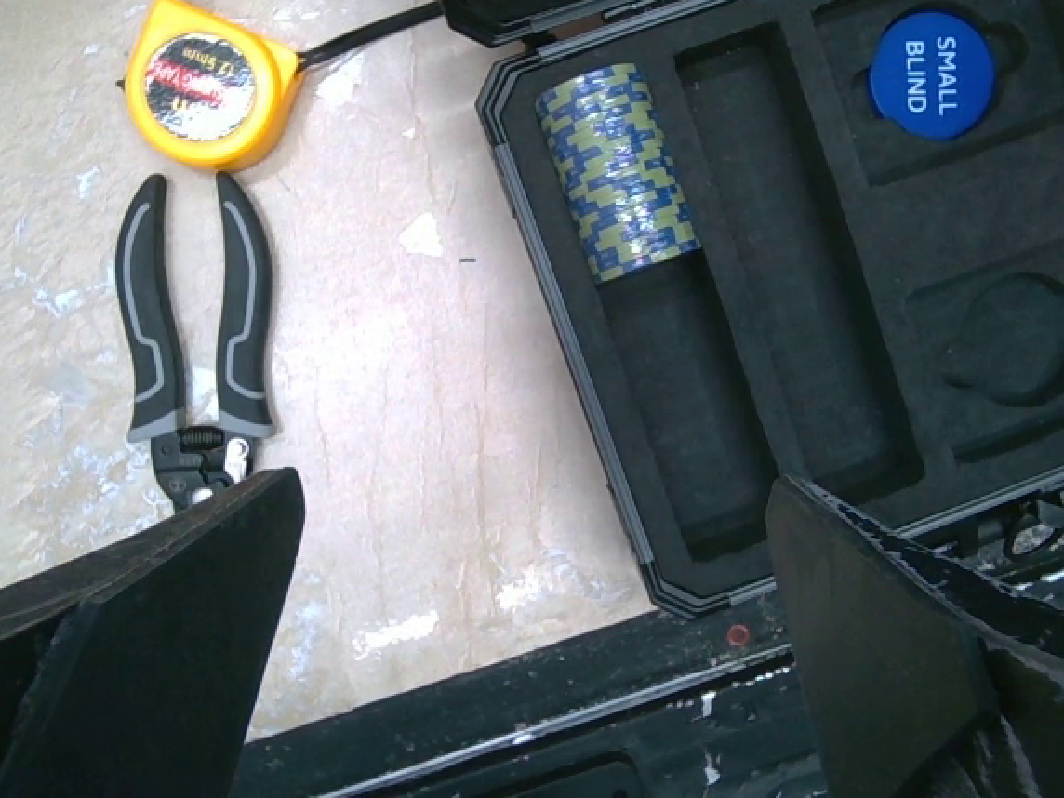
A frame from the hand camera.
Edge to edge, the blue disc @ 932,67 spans 47 mm.
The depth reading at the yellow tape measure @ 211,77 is 299 mm.
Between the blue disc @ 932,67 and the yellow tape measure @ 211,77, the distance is 273 mm.
